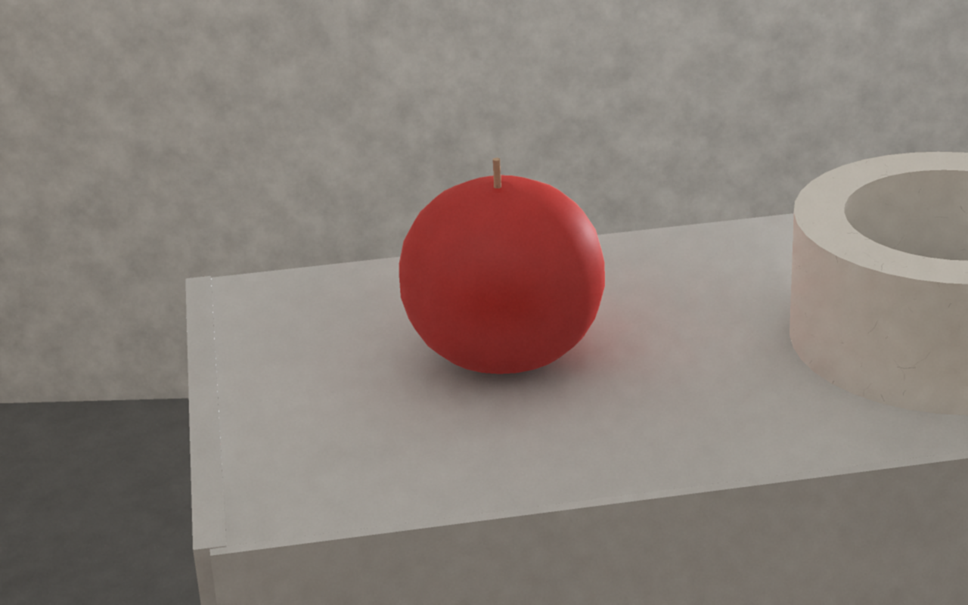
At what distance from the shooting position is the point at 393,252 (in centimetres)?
321.1

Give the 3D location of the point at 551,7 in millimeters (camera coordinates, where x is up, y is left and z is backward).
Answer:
(492, -113, -2999)

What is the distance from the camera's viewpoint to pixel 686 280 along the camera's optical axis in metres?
0.689

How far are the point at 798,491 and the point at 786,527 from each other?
0.53 inches

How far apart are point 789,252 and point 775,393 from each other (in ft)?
0.365

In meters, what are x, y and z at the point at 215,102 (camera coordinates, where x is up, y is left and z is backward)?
(0.344, 0.460, -3.091)

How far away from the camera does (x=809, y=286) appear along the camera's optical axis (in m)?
0.612

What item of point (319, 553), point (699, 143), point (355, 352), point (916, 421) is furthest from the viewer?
point (699, 143)

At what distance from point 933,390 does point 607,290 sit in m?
0.142

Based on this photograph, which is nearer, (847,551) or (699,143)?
(847,551)

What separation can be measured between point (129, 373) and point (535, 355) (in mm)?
2816

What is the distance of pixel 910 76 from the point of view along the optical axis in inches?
119.56

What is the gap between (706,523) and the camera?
22.16 inches

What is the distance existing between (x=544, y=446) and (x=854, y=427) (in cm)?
10.2

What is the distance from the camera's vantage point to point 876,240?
658mm

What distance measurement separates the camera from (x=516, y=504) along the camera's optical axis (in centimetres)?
55.6

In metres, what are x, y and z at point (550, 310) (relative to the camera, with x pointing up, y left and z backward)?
(-0.003, -0.022, -0.596)

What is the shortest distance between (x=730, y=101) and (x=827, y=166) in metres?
0.210

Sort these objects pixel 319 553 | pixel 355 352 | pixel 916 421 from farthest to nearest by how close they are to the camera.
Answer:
pixel 355 352 > pixel 916 421 > pixel 319 553

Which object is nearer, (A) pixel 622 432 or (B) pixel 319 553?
(B) pixel 319 553

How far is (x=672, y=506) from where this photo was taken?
1.830 feet

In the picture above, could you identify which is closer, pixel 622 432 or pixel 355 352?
pixel 622 432

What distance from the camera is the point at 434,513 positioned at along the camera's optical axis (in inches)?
21.81
